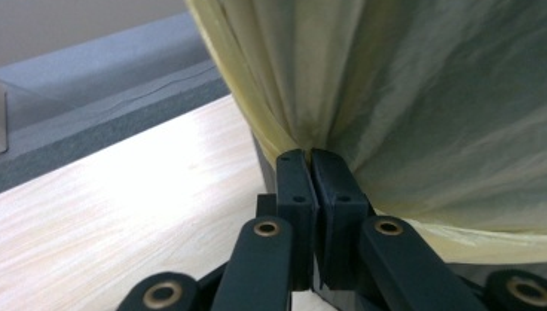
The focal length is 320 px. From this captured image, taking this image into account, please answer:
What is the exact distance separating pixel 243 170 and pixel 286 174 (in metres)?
0.22

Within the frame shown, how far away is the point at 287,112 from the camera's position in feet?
0.38

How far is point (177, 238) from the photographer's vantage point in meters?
0.27

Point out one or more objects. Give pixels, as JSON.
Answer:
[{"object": "yellow film", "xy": [449, 90]}]

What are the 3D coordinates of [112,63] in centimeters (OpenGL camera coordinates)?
(-90.7, 51.9, -183.2)

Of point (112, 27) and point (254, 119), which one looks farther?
point (112, 27)

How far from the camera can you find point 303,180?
0.09m

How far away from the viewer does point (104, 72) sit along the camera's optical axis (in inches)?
69.55

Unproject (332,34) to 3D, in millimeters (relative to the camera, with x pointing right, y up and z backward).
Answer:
(18, 36, -96)

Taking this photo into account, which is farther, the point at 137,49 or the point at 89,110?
the point at 137,49

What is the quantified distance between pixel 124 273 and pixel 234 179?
0.12 metres

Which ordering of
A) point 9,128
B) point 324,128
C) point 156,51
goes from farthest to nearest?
1. point 156,51
2. point 9,128
3. point 324,128

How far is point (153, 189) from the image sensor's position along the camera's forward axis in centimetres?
30.5

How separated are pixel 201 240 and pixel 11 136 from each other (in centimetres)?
160.2

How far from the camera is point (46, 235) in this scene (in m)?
0.28

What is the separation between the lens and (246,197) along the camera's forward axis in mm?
290

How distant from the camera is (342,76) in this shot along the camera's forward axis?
0.10m

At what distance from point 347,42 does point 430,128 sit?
0.154 feet
